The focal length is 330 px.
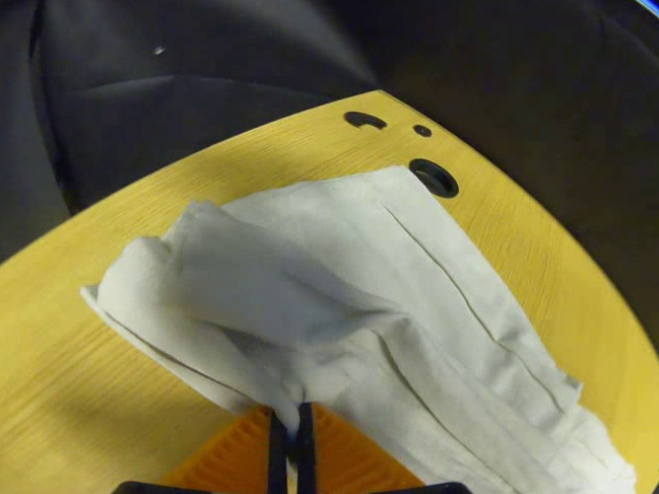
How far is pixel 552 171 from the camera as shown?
31.9 cm

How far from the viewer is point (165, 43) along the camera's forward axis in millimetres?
318

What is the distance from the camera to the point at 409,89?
0.36m

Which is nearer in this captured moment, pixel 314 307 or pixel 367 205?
pixel 314 307

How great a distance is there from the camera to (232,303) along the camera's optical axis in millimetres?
147

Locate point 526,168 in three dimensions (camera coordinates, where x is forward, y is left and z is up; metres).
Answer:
(0.345, -0.249, 0.114)

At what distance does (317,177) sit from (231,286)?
0.430 ft

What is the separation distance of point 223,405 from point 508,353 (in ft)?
0.59

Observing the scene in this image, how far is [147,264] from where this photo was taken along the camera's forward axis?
0.14 metres

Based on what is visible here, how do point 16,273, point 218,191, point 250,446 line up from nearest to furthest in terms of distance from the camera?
point 250,446 → point 16,273 → point 218,191

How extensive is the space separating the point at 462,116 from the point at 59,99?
0.56 meters

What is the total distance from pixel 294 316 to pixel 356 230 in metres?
0.08

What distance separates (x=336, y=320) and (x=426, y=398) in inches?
2.76

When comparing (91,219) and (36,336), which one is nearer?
(36,336)

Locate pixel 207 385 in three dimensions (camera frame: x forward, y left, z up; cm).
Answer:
(12.5, 5.3, -7.0)

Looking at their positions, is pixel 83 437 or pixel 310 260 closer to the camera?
pixel 83 437

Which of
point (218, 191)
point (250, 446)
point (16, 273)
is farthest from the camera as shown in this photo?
point (218, 191)

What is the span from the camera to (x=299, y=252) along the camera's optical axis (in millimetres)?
181

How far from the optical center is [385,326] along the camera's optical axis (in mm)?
168

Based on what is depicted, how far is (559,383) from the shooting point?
0.584 feet

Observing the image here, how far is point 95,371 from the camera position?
115 mm

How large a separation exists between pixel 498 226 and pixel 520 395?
183 mm

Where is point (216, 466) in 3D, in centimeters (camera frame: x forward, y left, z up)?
(7.2, 3.2, -7.5)
